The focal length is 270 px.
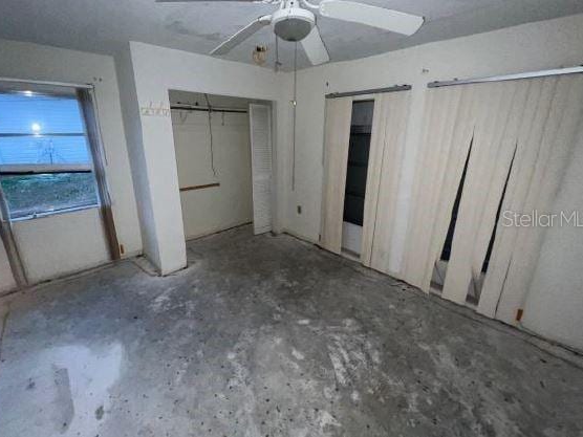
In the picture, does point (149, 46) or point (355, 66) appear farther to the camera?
point (355, 66)

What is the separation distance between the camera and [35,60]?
2.52 m

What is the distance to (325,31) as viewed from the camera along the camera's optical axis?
7.30 ft

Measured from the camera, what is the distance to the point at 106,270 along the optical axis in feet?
10.5

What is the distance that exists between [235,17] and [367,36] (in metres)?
1.13

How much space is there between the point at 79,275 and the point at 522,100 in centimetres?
465

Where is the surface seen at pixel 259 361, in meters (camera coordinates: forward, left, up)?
(2.02, 0.25, -1.08)

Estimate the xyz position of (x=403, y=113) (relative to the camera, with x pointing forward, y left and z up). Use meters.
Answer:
(2.72, -1.12, 1.06)

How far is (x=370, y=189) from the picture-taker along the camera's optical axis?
10.3 feet

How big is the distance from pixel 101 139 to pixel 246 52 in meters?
1.90

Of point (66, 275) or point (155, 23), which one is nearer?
point (155, 23)

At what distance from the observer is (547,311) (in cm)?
223

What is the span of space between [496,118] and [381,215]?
52.9 inches

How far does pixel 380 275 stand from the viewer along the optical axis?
10.6 feet

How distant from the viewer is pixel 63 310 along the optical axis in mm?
2499

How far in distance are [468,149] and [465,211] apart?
547 mm

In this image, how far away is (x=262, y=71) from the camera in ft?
11.4

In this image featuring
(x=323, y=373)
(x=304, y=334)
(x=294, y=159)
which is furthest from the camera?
(x=294, y=159)

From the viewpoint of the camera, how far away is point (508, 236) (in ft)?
7.46

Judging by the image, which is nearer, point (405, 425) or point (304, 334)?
point (405, 425)

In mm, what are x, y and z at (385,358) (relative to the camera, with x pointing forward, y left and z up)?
(2056, -714, -1073)

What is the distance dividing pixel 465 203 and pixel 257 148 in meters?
2.78

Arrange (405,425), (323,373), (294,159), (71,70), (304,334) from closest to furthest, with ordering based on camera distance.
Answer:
(405,425) < (323,373) < (304,334) < (71,70) < (294,159)
